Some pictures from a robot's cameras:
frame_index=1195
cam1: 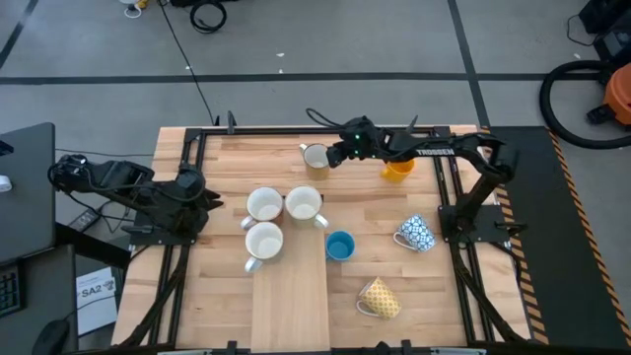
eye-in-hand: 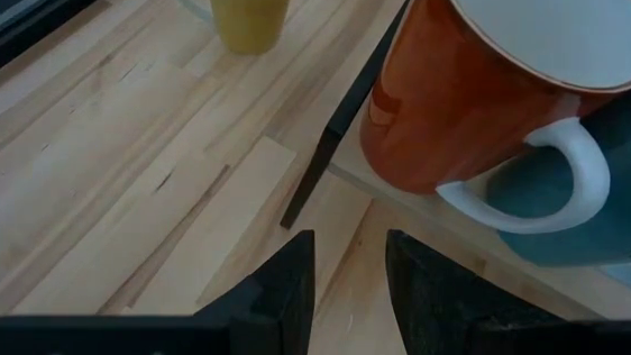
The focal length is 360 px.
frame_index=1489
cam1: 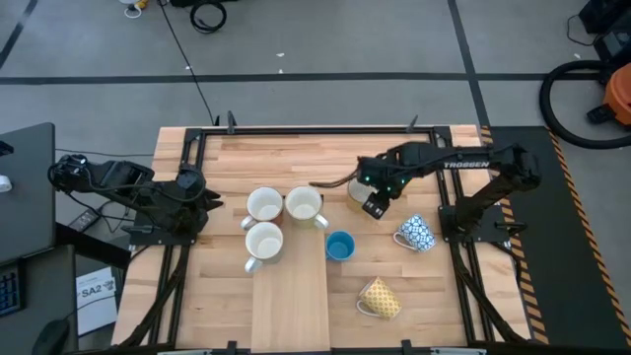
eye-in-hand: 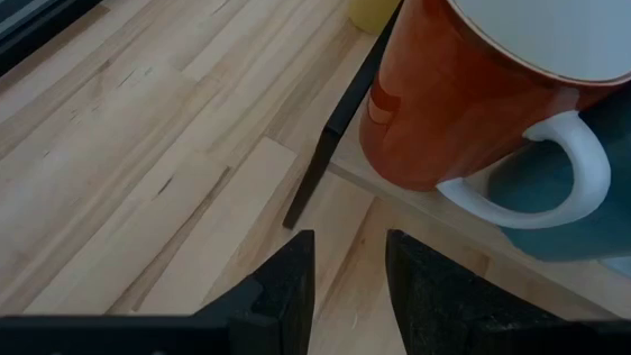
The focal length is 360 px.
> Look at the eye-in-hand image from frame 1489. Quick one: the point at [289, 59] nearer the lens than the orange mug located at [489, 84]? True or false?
False
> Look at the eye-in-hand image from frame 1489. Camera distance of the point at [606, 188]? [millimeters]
~126 millimetres
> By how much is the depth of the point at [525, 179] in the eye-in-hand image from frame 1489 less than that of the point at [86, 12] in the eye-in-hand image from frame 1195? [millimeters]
232 millimetres
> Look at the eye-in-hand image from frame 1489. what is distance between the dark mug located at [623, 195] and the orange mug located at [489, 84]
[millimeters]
~73 millimetres
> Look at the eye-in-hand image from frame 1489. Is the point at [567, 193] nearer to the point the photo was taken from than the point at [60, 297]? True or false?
True
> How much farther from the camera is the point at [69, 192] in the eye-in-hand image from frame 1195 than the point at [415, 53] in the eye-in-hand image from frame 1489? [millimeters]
181 millimetres
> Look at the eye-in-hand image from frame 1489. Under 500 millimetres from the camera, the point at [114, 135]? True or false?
True
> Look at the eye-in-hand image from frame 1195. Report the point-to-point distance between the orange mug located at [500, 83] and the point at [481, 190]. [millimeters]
~85 millimetres
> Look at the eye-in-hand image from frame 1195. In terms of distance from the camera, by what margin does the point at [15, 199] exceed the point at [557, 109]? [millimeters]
~188 millimetres
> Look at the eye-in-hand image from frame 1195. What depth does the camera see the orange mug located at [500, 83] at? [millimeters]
~123 millimetres
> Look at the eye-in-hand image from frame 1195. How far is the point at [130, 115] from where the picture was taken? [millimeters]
~365 millimetres
